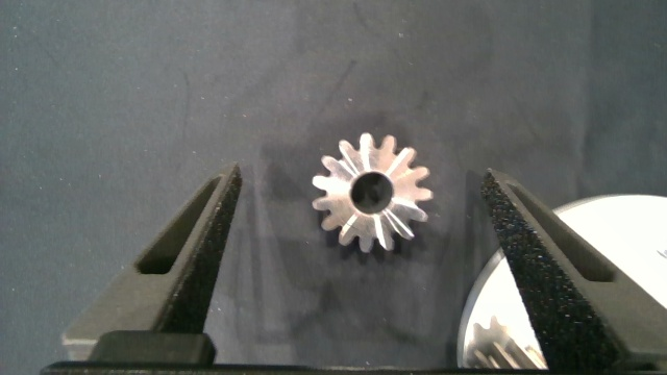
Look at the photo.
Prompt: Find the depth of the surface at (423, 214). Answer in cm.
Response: About 14 cm from the camera.

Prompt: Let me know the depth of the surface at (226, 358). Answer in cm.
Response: It's 15 cm away.

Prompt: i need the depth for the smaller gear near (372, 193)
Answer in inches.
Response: Depth: 6 in.

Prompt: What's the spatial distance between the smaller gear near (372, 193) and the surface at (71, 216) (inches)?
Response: Somewhere around 5 in.

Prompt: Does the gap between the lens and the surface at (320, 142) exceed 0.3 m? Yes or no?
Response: no

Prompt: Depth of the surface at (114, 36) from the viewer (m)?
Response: I'd say 0.14 m.

